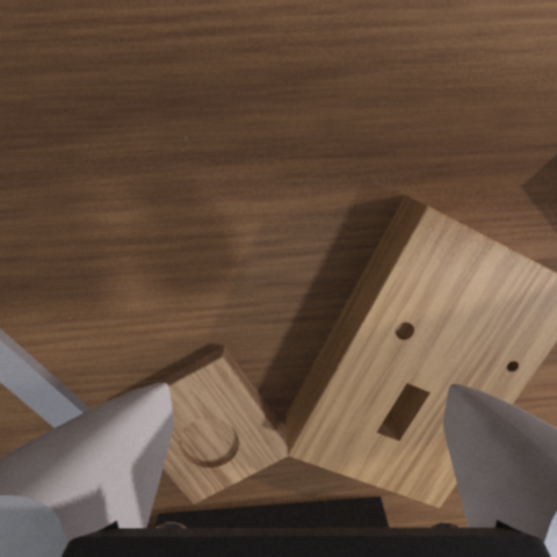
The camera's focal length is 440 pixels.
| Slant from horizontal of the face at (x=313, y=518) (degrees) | 90 |
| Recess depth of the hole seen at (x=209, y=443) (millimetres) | 4 |
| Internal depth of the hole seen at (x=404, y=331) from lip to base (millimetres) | 6 |
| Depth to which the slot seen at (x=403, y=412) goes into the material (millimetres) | 16 |
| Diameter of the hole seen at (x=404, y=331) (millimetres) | 8 |
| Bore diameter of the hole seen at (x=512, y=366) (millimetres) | 5 |
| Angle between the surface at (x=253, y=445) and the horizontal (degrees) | 0 |
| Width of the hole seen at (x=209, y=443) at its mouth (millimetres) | 28 |
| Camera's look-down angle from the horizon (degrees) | 72 |
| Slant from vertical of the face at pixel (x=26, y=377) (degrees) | 90 |
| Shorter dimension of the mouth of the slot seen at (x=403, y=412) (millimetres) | 12 |
